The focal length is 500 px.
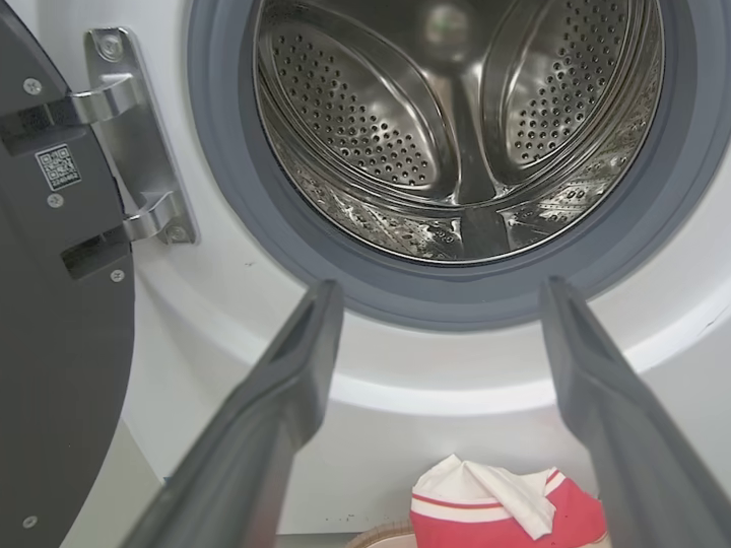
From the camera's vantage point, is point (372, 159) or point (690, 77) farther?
point (372, 159)

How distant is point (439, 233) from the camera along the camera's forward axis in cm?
70.8

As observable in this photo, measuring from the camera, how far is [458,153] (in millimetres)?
729

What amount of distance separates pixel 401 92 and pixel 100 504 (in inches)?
25.82

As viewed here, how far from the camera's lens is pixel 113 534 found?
2.122 feet

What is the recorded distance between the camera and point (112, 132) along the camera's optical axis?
34.1 cm

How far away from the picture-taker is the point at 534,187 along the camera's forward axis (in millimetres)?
717

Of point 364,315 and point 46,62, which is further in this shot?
point 364,315

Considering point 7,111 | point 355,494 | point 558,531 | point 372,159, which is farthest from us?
point 372,159

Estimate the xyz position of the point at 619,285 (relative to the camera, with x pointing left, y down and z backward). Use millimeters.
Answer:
(-199, 10, -366)

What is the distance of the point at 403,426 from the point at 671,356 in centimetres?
24.0

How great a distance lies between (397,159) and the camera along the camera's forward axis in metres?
0.75

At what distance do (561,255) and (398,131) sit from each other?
393 mm

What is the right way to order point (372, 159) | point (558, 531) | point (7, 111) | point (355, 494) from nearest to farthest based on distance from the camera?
point (7, 111) < point (558, 531) < point (355, 494) < point (372, 159)

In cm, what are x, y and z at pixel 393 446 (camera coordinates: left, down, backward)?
(-2.6, 16.2, -47.5)

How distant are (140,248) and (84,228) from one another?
7.5 cm

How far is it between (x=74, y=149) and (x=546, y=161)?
60.8cm

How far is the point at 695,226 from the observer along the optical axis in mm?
328

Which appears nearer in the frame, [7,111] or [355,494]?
[7,111]

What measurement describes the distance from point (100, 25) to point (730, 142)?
397 mm

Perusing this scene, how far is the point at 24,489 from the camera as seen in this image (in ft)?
1.06

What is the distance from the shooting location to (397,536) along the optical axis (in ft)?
1.47

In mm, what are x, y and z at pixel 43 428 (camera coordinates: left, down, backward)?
(188, 91, -324)
